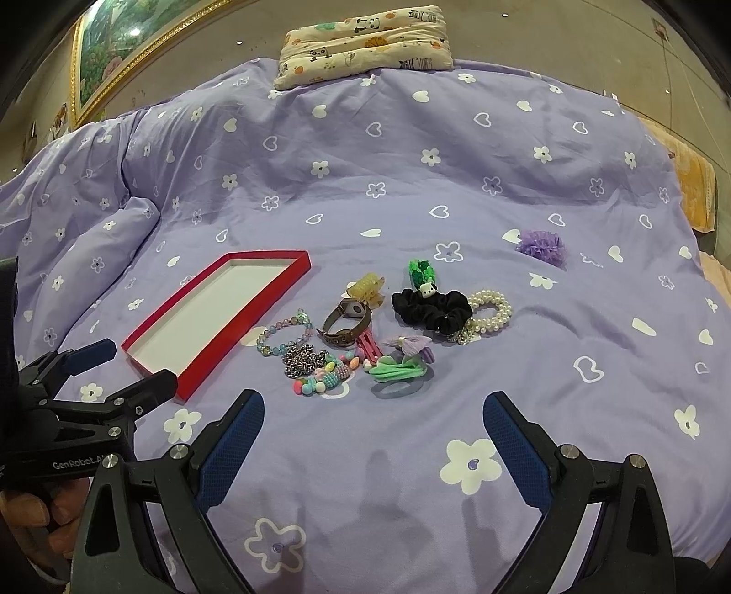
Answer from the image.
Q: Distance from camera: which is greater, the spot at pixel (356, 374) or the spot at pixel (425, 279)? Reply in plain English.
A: I'd go with the spot at pixel (425, 279).
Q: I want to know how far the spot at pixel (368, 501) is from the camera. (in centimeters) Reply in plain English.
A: Depth: 15.3 cm.
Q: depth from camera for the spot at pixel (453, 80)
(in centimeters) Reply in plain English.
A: Somewhere near 46.3 cm.
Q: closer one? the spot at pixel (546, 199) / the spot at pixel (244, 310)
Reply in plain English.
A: The spot at pixel (244, 310), by the look of it.
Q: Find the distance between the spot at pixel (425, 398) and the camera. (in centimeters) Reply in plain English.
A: About 21.9 cm.
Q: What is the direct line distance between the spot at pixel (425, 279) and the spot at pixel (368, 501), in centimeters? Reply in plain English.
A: Roughly 25.1 cm.
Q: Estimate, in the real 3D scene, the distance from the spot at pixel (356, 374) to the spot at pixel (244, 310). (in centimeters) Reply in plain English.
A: That's roughly 17.0 cm.
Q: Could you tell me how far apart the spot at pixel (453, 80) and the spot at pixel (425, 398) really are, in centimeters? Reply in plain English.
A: Close to 67.2 cm.
